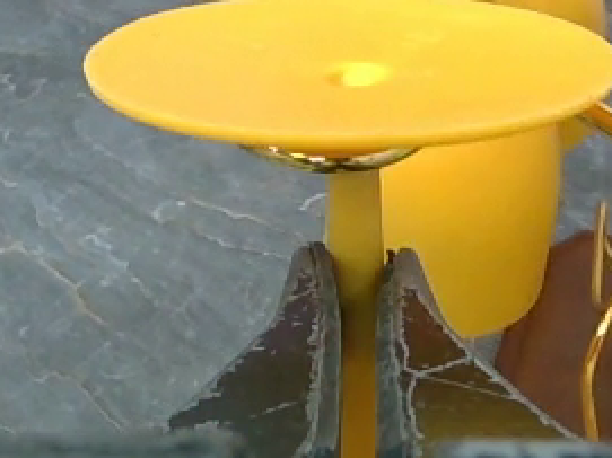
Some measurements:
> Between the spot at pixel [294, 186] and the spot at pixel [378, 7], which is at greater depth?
the spot at pixel [294, 186]
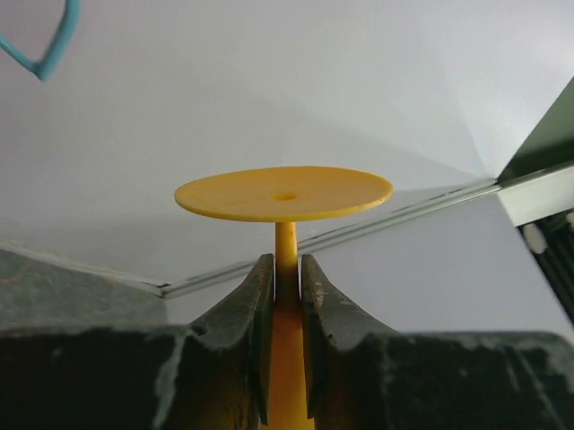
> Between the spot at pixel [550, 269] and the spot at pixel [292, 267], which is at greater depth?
the spot at pixel [550, 269]
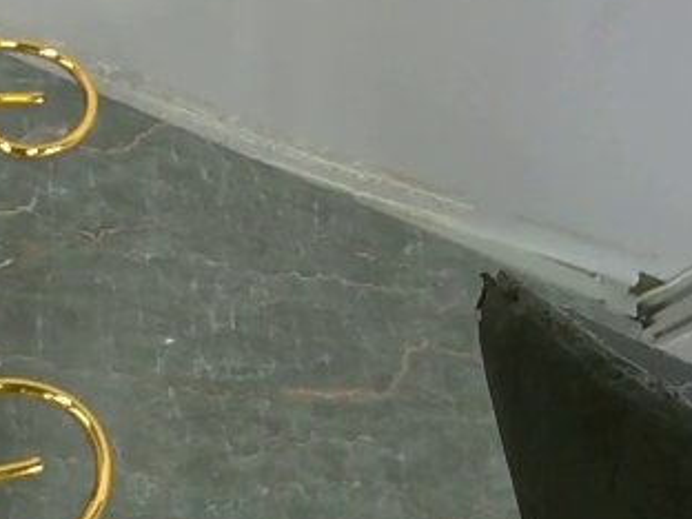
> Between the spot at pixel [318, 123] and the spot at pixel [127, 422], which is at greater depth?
the spot at pixel [318, 123]
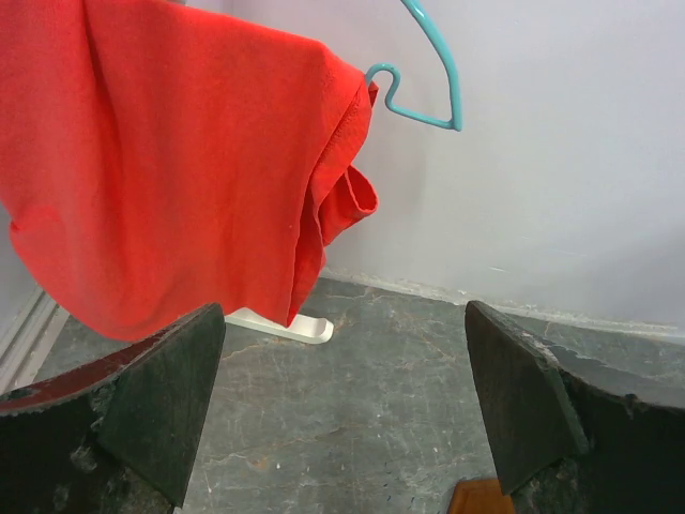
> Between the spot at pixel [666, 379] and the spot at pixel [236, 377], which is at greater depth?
the spot at pixel [666, 379]
